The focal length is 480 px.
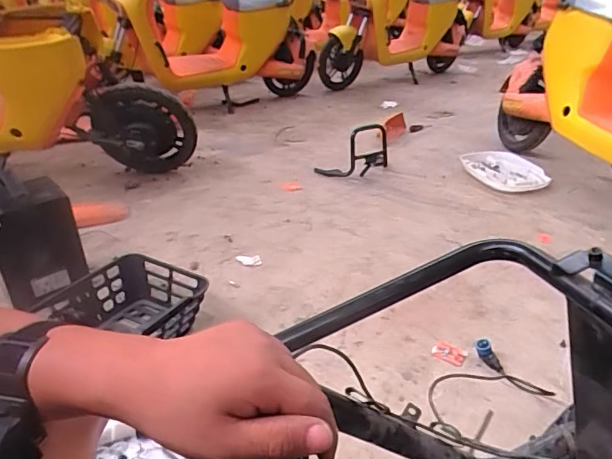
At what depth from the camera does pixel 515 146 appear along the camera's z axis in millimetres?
2391

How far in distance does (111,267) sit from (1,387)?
2.887 ft

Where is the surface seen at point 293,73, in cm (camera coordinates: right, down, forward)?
(-7.1, -88.8, 275.3)

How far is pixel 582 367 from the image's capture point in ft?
1.257

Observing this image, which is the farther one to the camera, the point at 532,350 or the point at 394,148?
the point at 394,148

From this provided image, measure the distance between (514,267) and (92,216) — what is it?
4.209ft

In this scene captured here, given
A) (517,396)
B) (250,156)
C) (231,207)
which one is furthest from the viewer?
(250,156)

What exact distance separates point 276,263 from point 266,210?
0.375 metres

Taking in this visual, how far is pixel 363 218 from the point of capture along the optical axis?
1.656 meters

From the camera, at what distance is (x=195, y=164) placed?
2.070 m

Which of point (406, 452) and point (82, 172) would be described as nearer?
point (406, 452)

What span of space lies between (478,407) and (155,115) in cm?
144.4

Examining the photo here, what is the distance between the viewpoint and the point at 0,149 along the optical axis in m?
1.777

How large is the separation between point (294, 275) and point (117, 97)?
3.183 feet

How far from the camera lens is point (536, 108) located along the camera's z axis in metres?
2.158

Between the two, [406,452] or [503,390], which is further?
[503,390]

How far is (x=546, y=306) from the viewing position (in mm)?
1237

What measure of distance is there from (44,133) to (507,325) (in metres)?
1.600

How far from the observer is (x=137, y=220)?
5.195 ft

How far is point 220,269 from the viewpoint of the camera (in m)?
1.389

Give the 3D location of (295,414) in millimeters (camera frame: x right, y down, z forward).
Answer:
(-6, 107, 280)

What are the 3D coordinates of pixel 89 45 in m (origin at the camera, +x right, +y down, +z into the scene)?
(-0.732, -0.623, 1.651)

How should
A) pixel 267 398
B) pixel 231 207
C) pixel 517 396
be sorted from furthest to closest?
pixel 231 207
pixel 517 396
pixel 267 398
